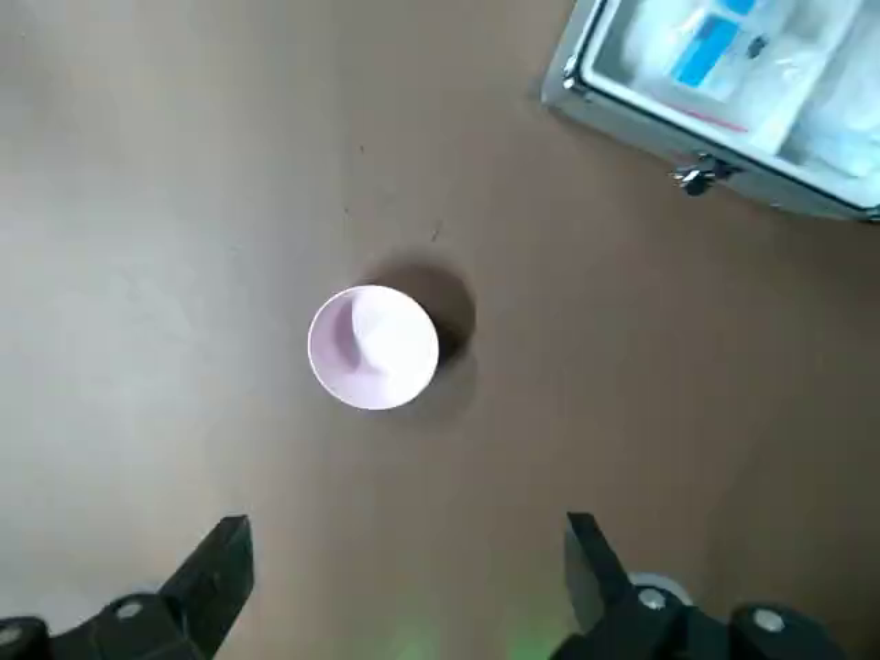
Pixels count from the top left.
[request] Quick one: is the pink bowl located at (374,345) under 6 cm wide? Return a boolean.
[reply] False
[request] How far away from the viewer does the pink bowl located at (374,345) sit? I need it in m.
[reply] The depth is 0.525 m.
